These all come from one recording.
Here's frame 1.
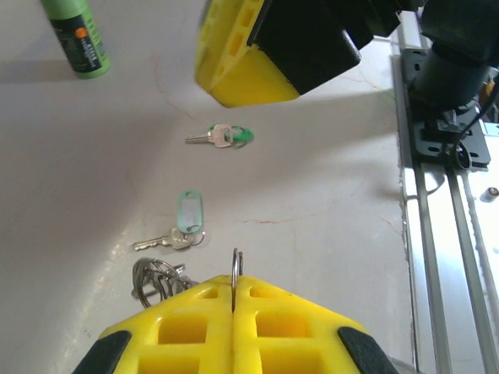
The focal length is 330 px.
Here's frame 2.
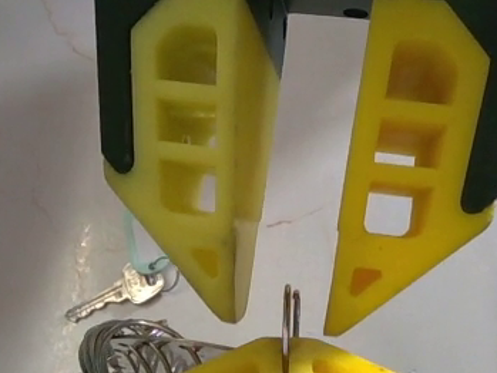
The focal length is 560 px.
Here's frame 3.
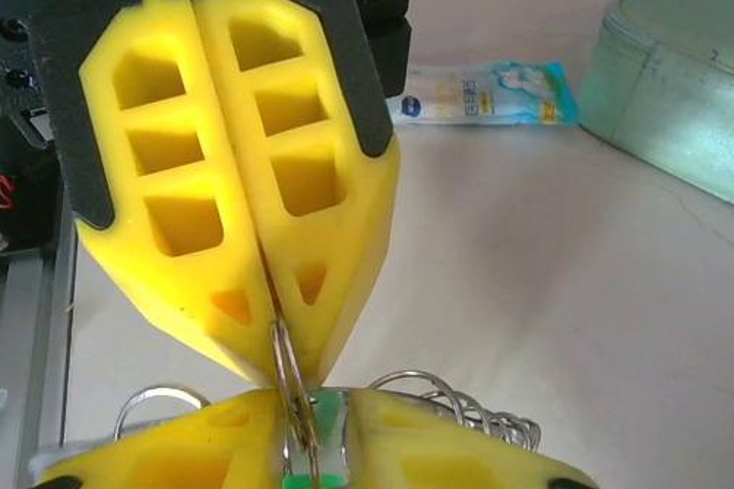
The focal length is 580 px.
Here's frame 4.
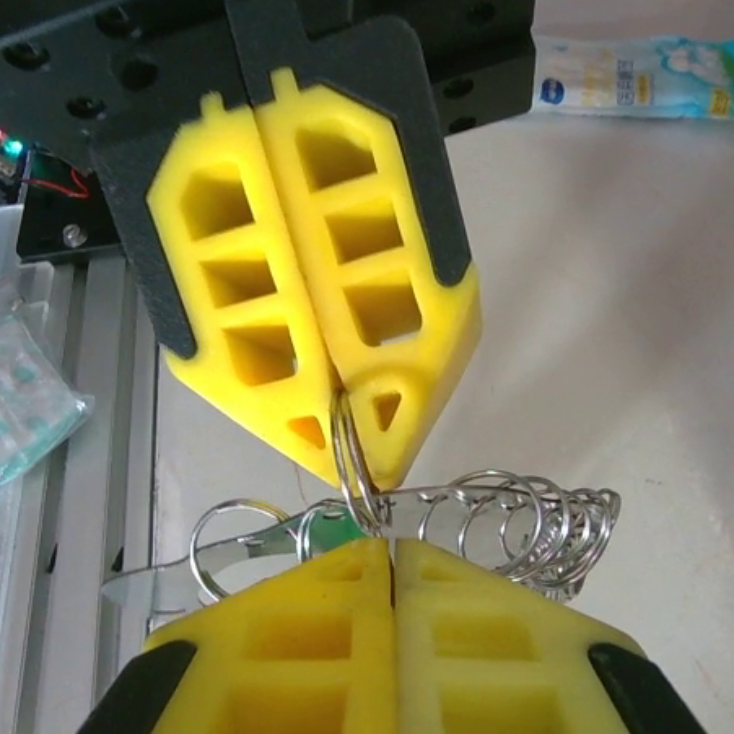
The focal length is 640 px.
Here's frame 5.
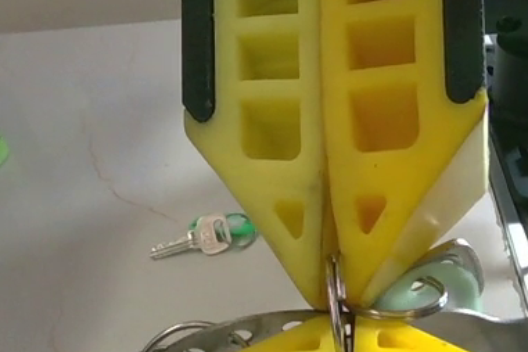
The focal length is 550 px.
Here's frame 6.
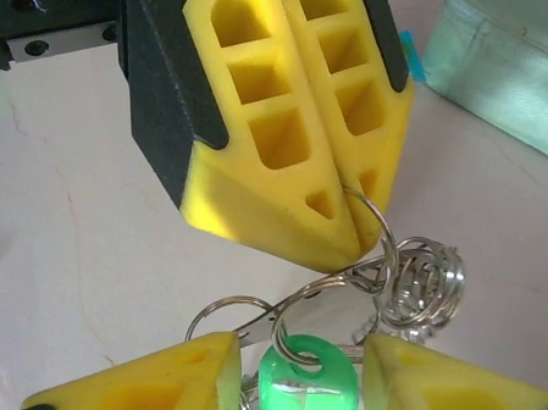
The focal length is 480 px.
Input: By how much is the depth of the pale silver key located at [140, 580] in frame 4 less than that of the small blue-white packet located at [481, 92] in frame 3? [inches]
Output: 7.2 in
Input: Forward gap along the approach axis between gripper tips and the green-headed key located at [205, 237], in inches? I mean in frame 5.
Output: 8.6 in
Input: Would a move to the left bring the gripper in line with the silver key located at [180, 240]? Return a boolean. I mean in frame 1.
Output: true
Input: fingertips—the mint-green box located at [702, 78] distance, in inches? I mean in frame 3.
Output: 15.2 in
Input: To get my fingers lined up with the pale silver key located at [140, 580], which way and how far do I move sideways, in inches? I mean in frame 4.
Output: 4.2 in left
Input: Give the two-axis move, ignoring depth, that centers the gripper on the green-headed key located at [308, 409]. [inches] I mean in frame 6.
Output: 0.0 in right; 0.9 in down
